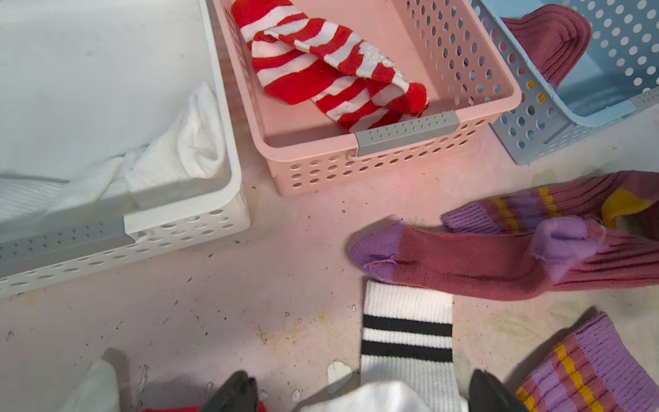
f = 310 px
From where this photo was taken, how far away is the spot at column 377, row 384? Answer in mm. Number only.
212
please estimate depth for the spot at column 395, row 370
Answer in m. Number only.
0.227
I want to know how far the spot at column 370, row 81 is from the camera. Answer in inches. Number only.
11.3
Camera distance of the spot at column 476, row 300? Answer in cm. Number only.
25.2
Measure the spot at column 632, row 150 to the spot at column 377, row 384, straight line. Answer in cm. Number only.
37.8
